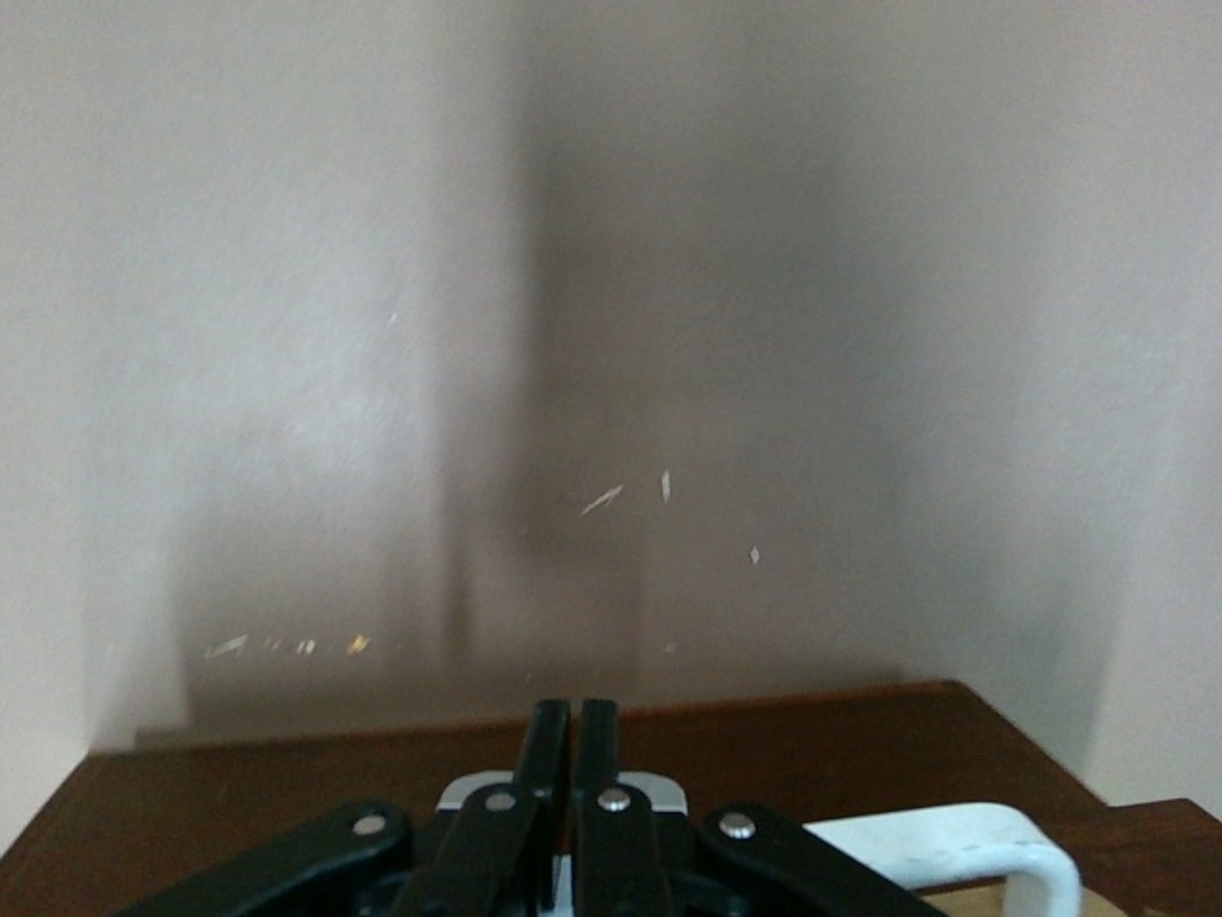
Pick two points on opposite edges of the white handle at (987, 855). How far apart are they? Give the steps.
Real size ≈ 5.5 cm
Edges: (854, 818), (1082, 883)
Size in the image = √((1082 - 854)² + (883 - 818)²) = 237 px
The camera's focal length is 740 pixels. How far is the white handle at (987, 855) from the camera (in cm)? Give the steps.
Distance from the camera = focal length · real size / size in the image = 740 · 5.5 / 237 = 17.2 cm
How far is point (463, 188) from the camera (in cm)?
23.9
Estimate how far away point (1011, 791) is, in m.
0.24
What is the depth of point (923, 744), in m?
0.27
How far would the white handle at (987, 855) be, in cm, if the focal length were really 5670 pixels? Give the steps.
Distance from the camera = focal length · real size / size in the image = 5670 · 5.5 / 237 = 131.6 cm
